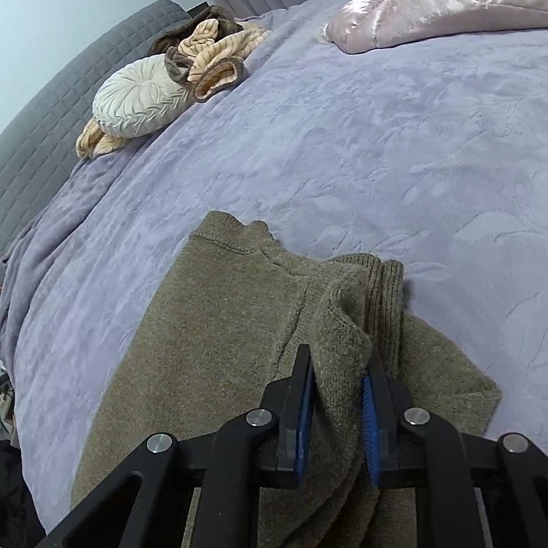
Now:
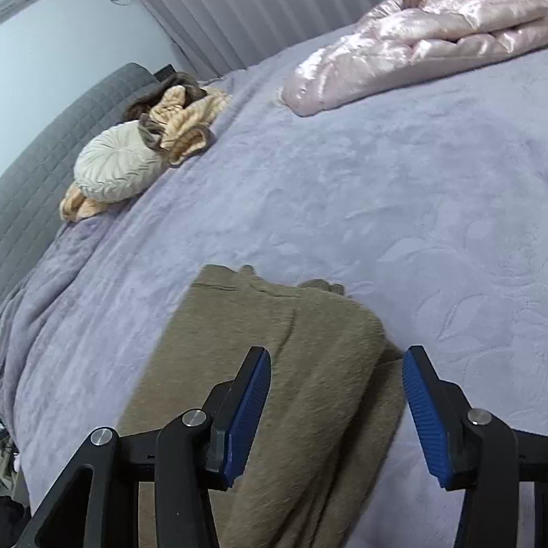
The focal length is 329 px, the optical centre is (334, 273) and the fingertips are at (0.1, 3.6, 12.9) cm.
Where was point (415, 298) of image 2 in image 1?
[505, 300]
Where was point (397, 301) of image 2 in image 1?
[480, 299]
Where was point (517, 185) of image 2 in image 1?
out of view
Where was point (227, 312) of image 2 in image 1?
[229, 283]
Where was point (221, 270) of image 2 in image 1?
[226, 221]
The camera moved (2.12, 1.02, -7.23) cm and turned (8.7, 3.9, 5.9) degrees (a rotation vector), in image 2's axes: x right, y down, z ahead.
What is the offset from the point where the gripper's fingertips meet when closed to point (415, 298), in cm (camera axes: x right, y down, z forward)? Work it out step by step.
In image 1: (505, 300)
Lens distortion: too large to triangulate
Depth by eye ≈ 22.5 cm
Right of the camera ≈ 5.7 cm
Down from the camera ≈ 1.8 cm
From the fingertips = (right, down, depth) − fingertips = (5.7, 1.8, 22.5) − (0.1, 3.6, 12.9) = (5.6, -1.8, 9.6) cm
Would closing now pinch that exact spot? no
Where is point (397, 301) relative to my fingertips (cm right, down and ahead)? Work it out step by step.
In image 1: (480, 299)
Lens distortion: too large to triangulate
Depth by eye ≈ 23.0 cm
Right of the camera = (x − centre x) × depth ÷ focal length = (397 − 334) × 23.0 ÷ 329 = 4.4 cm
Down from the camera = (y − centre y) × depth ÷ focal length = (301 − 273) × 23.0 ÷ 329 = 2.0 cm
From the fingertips = (right, down, depth) − fingertips = (4.4, 2.0, 23.0) − (0.1, 3.6, 12.9) = (4.3, -1.6, 10.1) cm
Would closing now pinch that exact spot? no
